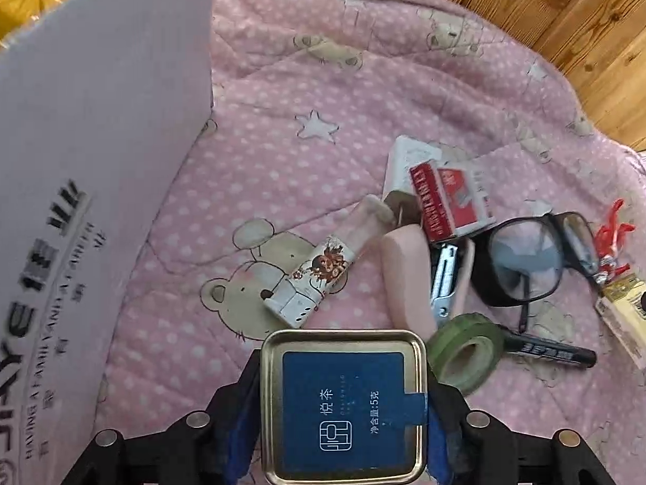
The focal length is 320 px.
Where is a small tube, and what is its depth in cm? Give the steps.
Location: (300, 290)
Opposite edges: (316, 247), (344, 272)
Size in pixels = sqrt((344 - 316)^2 + (272 - 247)^2) = 38 px
Real size ≈ 1.8 cm
Depth = focal length * real size / size in pixels = 320 * 1.8 / 38 = 15.2 cm
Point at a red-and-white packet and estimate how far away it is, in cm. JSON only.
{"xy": [452, 196], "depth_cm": 14.1}
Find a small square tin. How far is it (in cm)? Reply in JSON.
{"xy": [344, 398], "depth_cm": 9.0}
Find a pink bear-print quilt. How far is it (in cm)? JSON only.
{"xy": [335, 56], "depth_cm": 19.2}
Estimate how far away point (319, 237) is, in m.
0.165
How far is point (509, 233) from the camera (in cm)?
17.6
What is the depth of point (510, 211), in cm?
20.2
